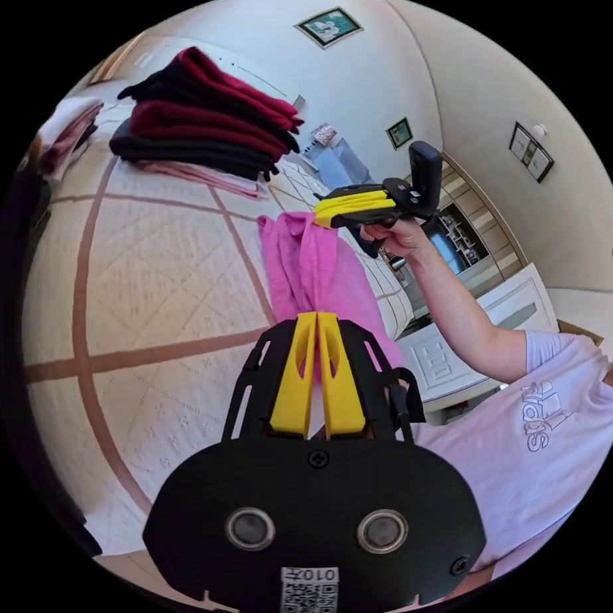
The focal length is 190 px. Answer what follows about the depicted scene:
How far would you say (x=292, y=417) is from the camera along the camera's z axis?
0.062 m

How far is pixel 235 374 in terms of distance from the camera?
0.145 m

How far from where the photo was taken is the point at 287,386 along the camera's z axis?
0.074 metres

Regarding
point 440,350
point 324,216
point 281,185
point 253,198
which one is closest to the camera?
point 324,216

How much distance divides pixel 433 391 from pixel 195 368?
2617 millimetres

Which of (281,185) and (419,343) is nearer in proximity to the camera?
(281,185)

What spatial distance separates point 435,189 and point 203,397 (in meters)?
0.319

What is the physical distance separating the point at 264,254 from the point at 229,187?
0.177m

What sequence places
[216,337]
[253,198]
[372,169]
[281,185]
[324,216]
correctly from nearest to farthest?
[216,337] < [324,216] < [253,198] < [281,185] < [372,169]

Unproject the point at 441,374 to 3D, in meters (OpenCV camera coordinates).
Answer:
(1.645, 0.801, 1.796)

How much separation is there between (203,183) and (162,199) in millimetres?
108

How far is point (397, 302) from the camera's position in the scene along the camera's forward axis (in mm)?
701

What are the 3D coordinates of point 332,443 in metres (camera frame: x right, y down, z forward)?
(0.008, 0.043, 0.048)

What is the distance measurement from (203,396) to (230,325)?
2.68 inches

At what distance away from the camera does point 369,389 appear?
70 mm

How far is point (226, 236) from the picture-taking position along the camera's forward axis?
220mm

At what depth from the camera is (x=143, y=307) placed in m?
0.112

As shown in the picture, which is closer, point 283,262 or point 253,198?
point 283,262

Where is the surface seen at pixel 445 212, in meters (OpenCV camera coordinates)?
(2.908, -2.026, 2.964)

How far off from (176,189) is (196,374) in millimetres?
253

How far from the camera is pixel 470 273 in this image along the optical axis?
104.03 inches

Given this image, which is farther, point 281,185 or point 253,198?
point 281,185

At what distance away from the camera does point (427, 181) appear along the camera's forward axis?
0.162m
